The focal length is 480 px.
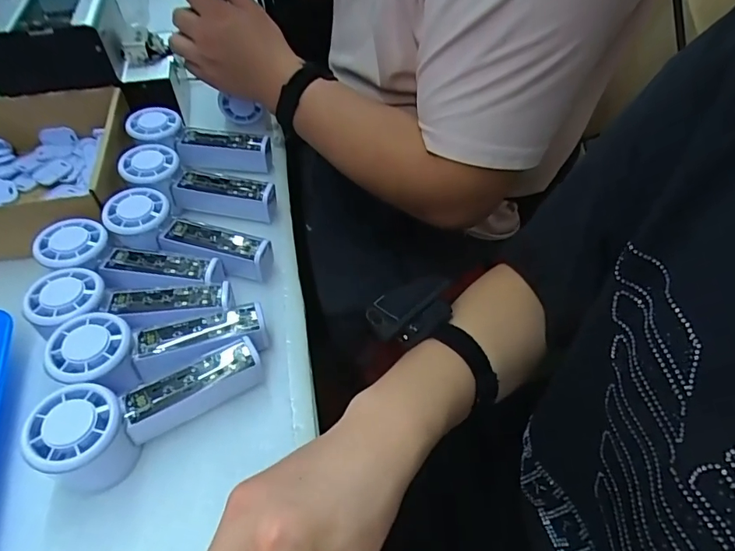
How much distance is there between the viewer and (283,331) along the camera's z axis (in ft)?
1.364

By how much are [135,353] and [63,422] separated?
66mm

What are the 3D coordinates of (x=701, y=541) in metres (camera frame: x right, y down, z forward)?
(0.158, 0.126, 0.225)

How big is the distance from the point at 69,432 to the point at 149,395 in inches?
2.08

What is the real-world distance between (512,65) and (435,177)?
10.9cm

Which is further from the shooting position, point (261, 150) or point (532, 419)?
point (261, 150)

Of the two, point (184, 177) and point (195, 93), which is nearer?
point (184, 177)

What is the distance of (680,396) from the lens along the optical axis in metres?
0.234

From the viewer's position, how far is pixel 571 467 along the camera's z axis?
1.091ft

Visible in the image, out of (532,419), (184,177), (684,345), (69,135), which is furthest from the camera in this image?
(69,135)

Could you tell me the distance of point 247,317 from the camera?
0.386m

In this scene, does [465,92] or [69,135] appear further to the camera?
[69,135]

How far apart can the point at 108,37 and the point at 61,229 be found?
0.282 metres

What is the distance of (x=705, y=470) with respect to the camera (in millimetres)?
219

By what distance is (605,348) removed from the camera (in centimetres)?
29.3

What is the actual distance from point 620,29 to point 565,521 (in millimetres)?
389

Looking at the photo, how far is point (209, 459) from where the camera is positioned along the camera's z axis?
347mm

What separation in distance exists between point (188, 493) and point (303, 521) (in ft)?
0.498

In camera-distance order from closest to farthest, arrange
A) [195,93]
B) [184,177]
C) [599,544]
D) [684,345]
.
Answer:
[684,345]
[599,544]
[184,177]
[195,93]

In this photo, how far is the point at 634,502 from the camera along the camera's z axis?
0.274 meters

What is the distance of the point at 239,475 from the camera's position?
0.343 m

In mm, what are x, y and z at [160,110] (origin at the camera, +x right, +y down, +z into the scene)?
(-236, -188, 544)

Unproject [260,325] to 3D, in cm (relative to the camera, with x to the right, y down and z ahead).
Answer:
(-8.6, 4.0, 38.2)
